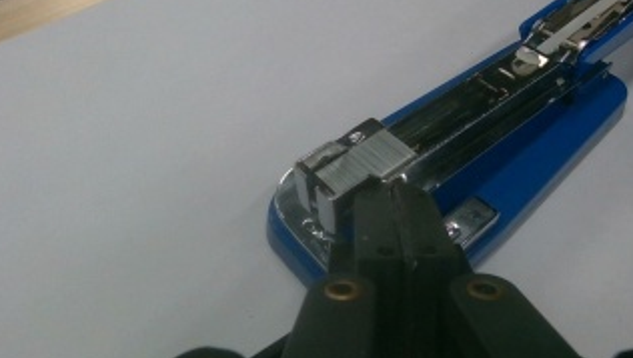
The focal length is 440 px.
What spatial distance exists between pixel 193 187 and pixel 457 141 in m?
0.091

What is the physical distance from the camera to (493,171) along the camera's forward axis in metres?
0.128

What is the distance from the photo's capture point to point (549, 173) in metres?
0.132

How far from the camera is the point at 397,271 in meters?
0.074

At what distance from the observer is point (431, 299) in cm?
7.3

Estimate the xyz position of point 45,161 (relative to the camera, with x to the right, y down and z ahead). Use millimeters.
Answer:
(-102, -7, 170)

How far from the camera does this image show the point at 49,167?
0.168 metres

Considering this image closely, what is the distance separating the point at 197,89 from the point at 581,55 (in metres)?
0.145

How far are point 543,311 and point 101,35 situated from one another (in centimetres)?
22.5

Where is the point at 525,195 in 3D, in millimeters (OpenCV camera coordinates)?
(63, 5, 127)

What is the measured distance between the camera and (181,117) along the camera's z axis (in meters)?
0.178

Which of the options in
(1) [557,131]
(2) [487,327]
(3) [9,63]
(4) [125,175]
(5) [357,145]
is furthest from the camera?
(3) [9,63]

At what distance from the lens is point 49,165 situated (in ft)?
0.553

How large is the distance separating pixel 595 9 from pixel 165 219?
0.532 feet

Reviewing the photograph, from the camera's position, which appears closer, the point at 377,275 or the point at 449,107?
the point at 377,275

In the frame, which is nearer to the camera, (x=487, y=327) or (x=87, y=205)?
(x=487, y=327)

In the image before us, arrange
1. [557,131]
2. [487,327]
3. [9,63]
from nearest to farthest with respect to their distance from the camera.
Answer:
[487,327] → [557,131] → [9,63]

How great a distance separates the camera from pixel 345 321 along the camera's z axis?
6.2 cm

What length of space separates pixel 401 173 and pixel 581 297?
0.214ft

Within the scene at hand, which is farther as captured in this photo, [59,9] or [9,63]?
[59,9]

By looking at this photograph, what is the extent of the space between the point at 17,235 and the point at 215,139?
7.2cm

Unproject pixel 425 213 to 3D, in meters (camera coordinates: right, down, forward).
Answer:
(0.022, 0.007, 0.084)

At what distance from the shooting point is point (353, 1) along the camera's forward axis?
8.70 inches
